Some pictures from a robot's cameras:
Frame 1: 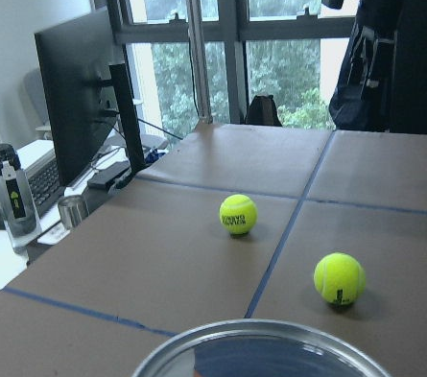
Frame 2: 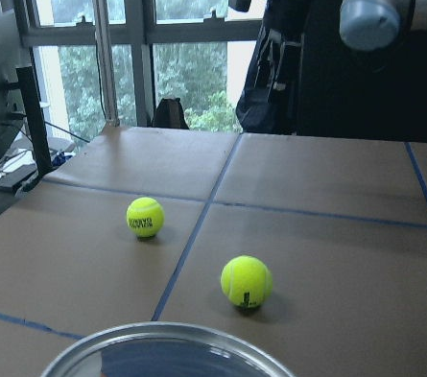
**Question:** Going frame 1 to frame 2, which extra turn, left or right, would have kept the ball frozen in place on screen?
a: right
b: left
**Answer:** b

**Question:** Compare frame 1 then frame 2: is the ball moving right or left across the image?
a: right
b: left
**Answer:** b

